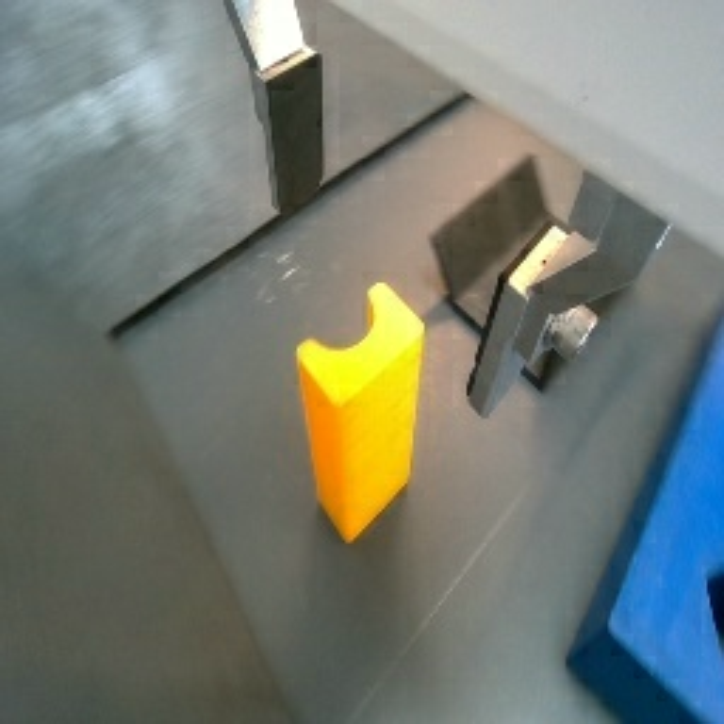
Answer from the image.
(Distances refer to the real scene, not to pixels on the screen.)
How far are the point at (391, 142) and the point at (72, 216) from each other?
27.5 cm
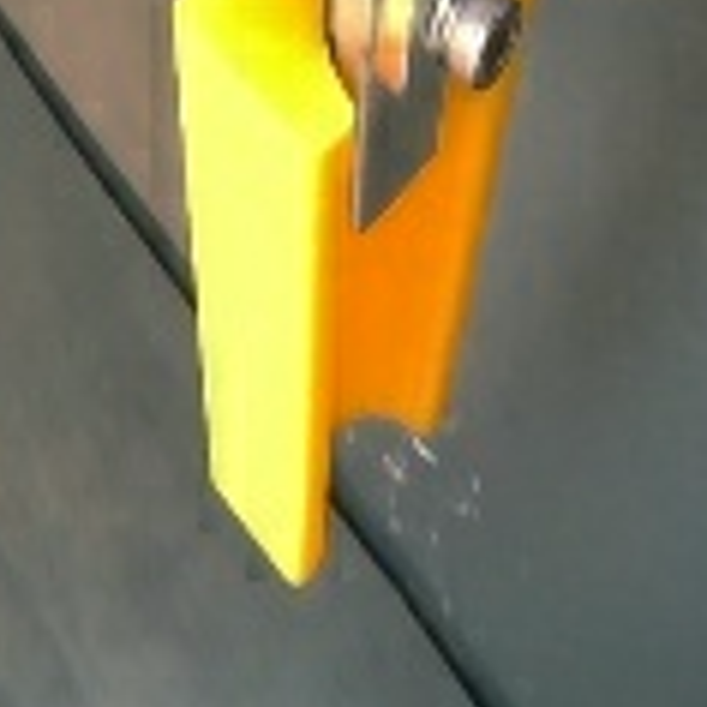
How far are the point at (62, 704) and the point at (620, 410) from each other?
23.9 cm
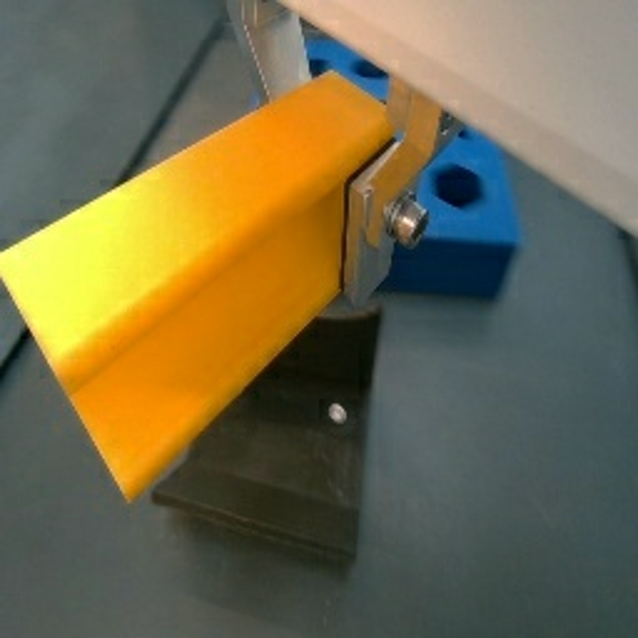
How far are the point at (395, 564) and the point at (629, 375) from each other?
21.0 cm
